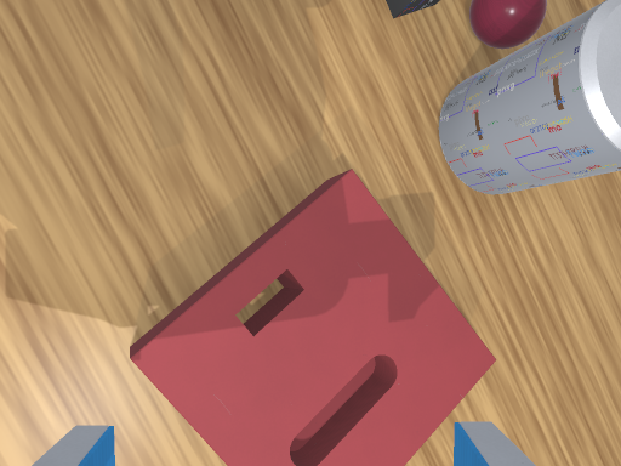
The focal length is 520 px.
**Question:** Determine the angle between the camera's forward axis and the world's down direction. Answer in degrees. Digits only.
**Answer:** 20

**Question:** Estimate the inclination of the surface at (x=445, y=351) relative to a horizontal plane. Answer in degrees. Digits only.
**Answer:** 0

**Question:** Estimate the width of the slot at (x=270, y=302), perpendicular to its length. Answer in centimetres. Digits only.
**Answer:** 1.3

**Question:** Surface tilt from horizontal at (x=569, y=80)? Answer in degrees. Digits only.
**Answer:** 90

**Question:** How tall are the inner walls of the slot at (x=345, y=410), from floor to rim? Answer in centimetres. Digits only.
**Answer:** 2.4

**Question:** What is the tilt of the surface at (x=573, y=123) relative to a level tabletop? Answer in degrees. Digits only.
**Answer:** 90

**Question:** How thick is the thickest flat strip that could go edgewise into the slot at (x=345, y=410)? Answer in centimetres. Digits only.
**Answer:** 1.8

